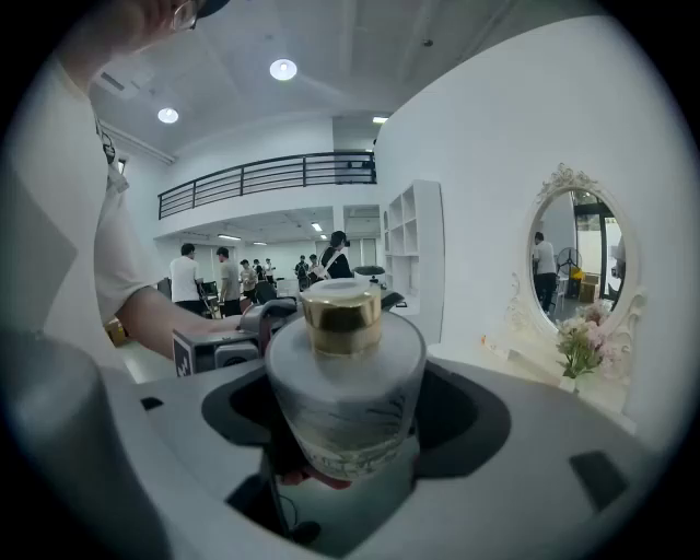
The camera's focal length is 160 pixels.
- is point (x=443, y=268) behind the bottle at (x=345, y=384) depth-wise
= yes
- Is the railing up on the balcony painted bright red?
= No, it's dark.
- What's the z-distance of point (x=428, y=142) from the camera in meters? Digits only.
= 1.20
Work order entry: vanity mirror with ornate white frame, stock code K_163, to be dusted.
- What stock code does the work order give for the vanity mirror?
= The stock code for the vanity mirror is K_163.
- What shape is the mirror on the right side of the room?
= Oval
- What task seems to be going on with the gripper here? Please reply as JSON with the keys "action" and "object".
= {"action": "holding or gripping", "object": "clear bottle with a gold and white top"}
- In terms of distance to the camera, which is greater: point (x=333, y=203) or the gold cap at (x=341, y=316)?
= point (x=333, y=203)
